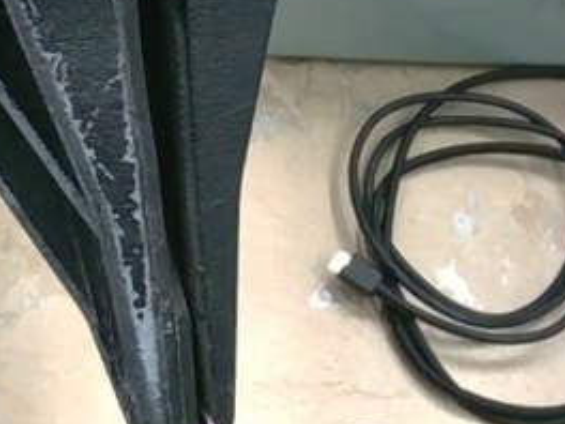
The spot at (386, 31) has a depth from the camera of 52.1 centimeters.
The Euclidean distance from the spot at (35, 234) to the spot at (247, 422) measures 29.1 centimeters.
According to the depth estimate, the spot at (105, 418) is 42.8 centimeters from the camera.
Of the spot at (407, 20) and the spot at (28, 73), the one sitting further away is the spot at (407, 20).
